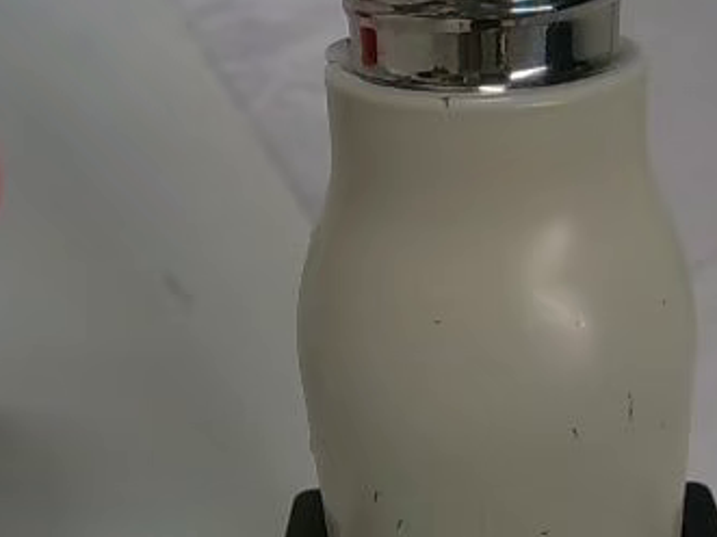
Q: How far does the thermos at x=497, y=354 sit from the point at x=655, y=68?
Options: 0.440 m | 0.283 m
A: 0.440 m
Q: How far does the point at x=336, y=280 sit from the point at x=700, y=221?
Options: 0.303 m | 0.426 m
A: 0.426 m
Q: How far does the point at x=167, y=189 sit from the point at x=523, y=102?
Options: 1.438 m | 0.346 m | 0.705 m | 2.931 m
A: 0.346 m
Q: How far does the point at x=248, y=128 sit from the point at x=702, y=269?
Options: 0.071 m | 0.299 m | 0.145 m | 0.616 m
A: 0.299 m
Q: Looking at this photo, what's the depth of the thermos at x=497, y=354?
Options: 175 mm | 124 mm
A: 124 mm
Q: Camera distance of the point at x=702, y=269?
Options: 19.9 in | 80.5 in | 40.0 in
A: 19.9 in
